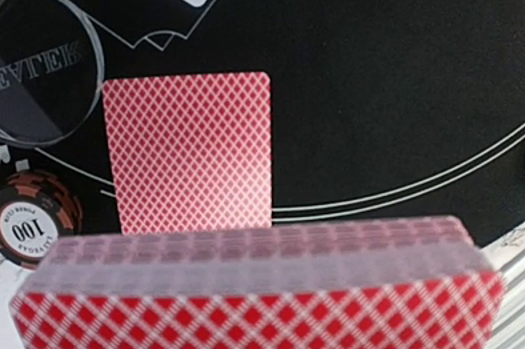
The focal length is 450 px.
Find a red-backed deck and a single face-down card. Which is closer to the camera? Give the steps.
Red-backed deck: at (259, 341), depth: about 4.9 cm
Single face-down card: at (189, 151), depth: about 17.3 cm
Depths: 4.9 < 17.3
Closer: red-backed deck
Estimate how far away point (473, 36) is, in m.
0.17
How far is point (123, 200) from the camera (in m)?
0.18
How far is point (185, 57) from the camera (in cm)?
16.1
